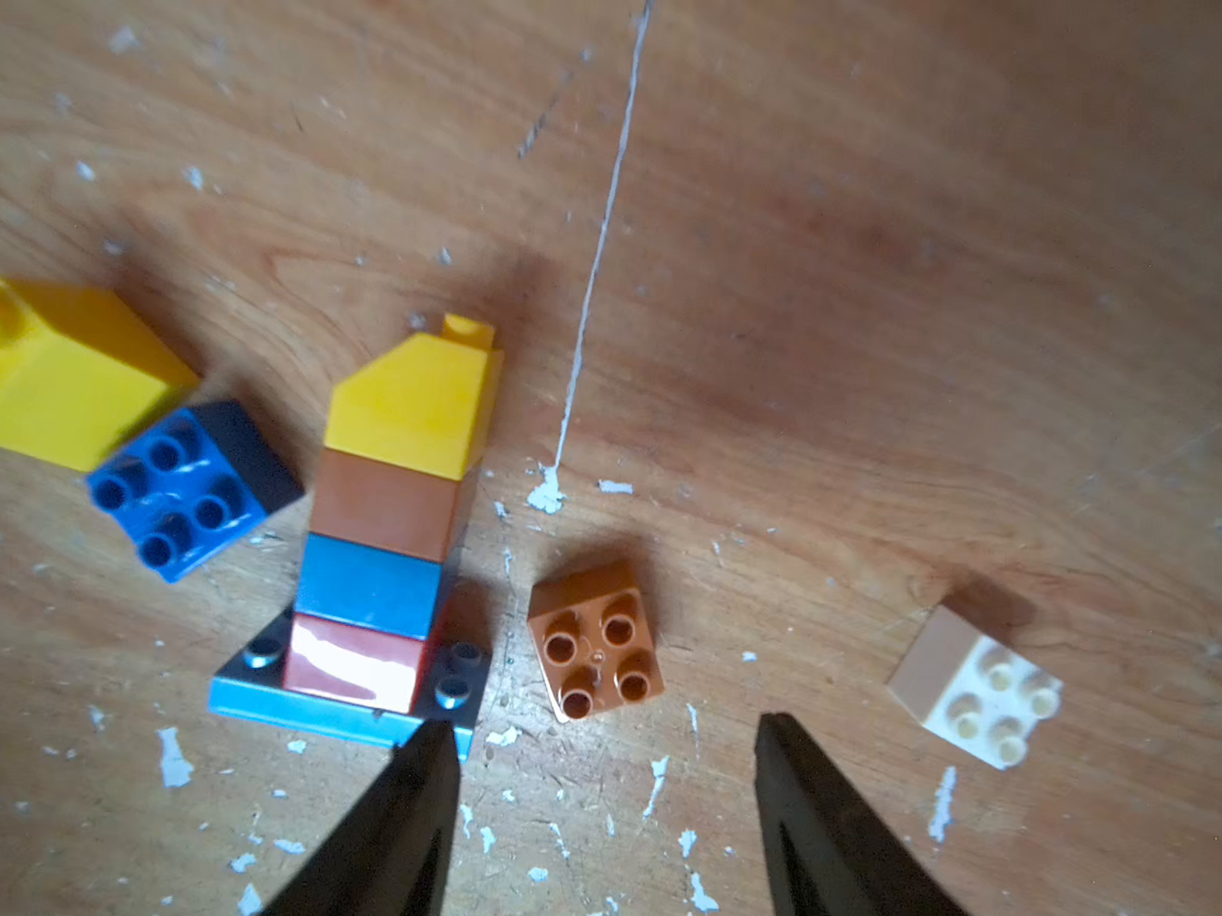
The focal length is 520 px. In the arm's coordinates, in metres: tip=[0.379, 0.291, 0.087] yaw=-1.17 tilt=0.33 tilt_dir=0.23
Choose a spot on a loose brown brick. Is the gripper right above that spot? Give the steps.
Loose brown brick: pixel (595, 640)
Where the gripper would land: (599, 623)
Error right in the image ≈ -0.001 m
Error up in the image ≈ -0.005 m
Image right, in the arm's axes = (cos(yaw), sin(yaw)) = (cos(-1.17), sin(-1.17)) = (0.390, -0.921)
Image up, in the arm's axes = (-sin(yaw), cos(yaw)) = (0.921, 0.390)
Move = error right · image right + error up · image up = -0.001 · (0.390, -0.921) + (-0.005) · (0.921, 0.390) = (-0.005, -0.001) m
New position = tip + move = (0.379, 0.291) + (-0.005, -0.001) = (0.374, 0.290) m
Distance to move = √((-0.005)² + (-0.001)²) = 0.005 m
Lined up (within 0.02 m)? 0.005 < 0.02, so yes
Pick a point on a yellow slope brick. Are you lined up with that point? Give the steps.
Yellow slope brick: pixel (44, 366)
Where the gripper would land: (599, 623)
Error right in the image ≈ -0.127 m
Error up in the image ≈ 0.065 m
Image right, in the arm's axes = (cos(yaw), sin(yaw)) = (cos(-1.17), sin(-1.17)) = (0.390, -0.921)
Image up, in the arm's axes = (-sin(yaw), cos(yaw)) = (0.921, 0.390)
Move = error right · image right + error up · image up = -0.127 · (0.390, -0.921) + 0.065 · (0.921, 0.390) = (0.010, 0.142) m
New position = tip + move = (0.379, 0.291) + (0.010, 0.142) = (0.389, 0.433) m
Distance to move = √(0.010² + 0.142²) = 0.142 m
Lined up (within 0.02 m)? 0.142 ≥ 0.02, so no
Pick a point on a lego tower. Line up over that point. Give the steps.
Lego tower: pixel (383, 526)
Where the gripper would land: (599, 623)
Error right in the image ≈ -0.052 m
Error up in the image ≈ 0.029 m
Image right, in the arm's axes = (cos(yaw), sin(yaw)) = (cos(-1.17), sin(-1.17)) = (0.390, -0.921)
Image up, in the arm's axes = (-sin(yaw), cos(yaw)) = (0.921, 0.390)
Move = error right · image right + error up · image up = -0.052 · (0.390, -0.921) + 0.029 · (0.921, 0.390) = (0.006, 0.059) m
New position = tip + move = (0.379, 0.291) + (0.006, 0.059) = (0.385, 0.350) m
Distance to move = √(0.006² + 0.059²) = 0.059 m
Already lined up (within 0.02 m)? 0.059 ≥ 0.02, so no
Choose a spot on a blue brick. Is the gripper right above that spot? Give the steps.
Blue brick: pixel (192, 488)
Where the gripper would land: (599, 623)
Error right in the image ≈ -0.103 m
Error up in the image ≈ 0.036 m
Image right, in the arm's axes = (cos(yaw), sin(yaw)) = (cos(-1.17), sin(-1.17)) = (0.390, -0.921)
Image up, in the arm's axes = (-sin(yaw), cos(yaw)) = (0.921, 0.390)
Move = error right · image right + error up · image up = -0.103 · (0.390, -0.921) + 0.036 · (0.921, 0.390) = (-0.007, 0.109) m
New position = tip + move = (0.379, 0.291) + (-0.007, 0.109) = (0.372, 0.400) m
Distance to move = √((-0.007)² + 0.109²) = 0.109 m
Lined up (within 0.02 m)? 0.109 ≥ 0.02, so no
